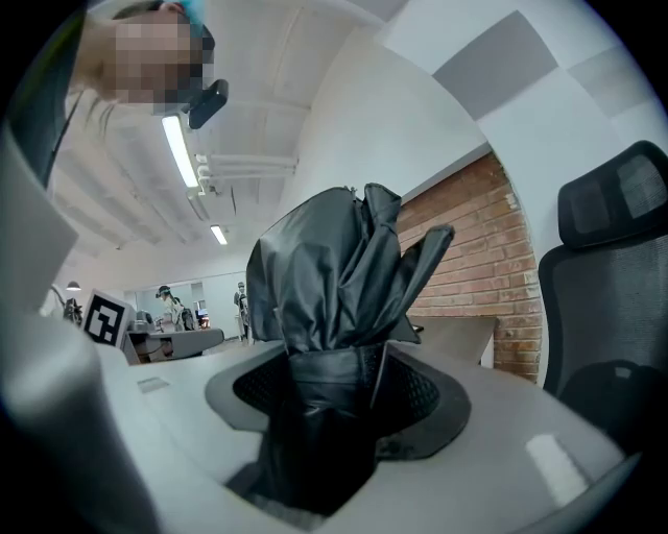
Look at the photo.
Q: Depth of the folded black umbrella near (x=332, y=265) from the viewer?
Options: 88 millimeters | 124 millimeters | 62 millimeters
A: 88 millimeters
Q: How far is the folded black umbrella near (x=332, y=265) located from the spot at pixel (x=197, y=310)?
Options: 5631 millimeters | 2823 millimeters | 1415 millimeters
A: 5631 millimeters
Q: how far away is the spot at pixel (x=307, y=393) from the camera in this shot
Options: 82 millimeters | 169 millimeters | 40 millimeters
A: 82 millimeters
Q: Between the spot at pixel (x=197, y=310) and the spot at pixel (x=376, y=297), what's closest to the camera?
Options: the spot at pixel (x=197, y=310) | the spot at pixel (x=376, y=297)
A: the spot at pixel (x=376, y=297)
